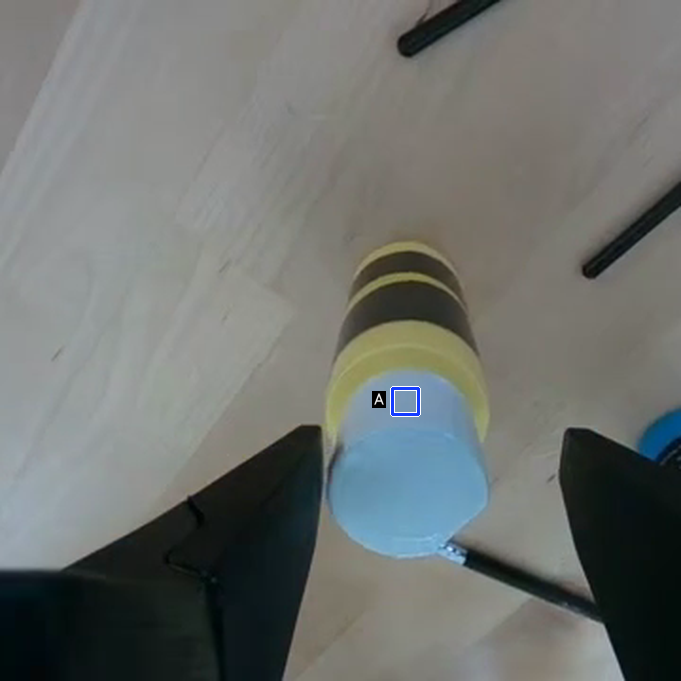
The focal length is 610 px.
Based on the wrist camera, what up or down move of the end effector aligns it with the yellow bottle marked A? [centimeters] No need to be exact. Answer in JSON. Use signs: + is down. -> {"down_cm": -1}
